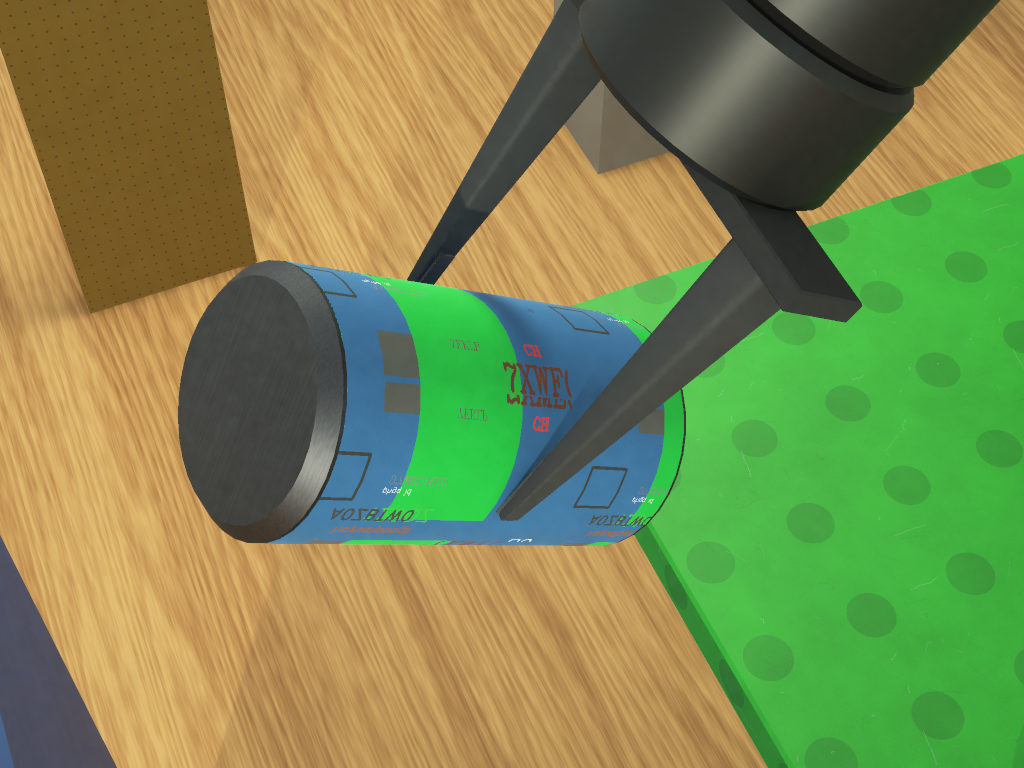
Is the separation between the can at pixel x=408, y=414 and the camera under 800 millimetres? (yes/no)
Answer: Yes.
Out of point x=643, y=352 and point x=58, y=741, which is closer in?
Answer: Point x=643, y=352.
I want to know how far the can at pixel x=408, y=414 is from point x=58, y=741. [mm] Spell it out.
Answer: Five hundred ten millimetres.
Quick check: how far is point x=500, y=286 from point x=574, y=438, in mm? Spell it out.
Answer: One thousand four hundred fifty-six millimetres.
